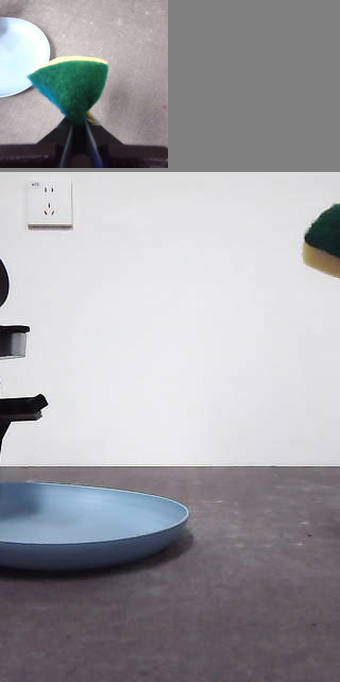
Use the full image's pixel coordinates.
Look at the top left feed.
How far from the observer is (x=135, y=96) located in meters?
0.352

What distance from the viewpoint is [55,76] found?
0.343ft

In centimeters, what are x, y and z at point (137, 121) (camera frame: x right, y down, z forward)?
(10.9, 7.8, 33.0)

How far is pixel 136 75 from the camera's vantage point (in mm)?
372

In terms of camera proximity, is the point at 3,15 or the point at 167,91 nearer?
the point at 167,91

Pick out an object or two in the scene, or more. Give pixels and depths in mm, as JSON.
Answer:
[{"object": "plate", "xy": [2, 56], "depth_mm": 367}, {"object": "sponge", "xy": [73, 82], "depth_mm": 104}]

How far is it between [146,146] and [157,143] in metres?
0.298

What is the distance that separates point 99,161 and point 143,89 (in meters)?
0.316

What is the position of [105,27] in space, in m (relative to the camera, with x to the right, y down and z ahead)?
(0.057, -0.150, 0.424)

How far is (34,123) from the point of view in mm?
319

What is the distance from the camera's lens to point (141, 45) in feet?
1.330

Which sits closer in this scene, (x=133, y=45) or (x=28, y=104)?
(x=28, y=104)

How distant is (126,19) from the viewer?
0.438m

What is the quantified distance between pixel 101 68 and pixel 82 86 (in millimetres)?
21

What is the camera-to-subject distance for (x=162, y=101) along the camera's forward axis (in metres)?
0.350

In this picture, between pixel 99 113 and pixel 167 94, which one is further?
pixel 167 94

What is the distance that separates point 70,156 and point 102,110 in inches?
9.57

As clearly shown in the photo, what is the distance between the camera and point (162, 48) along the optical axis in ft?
1.325
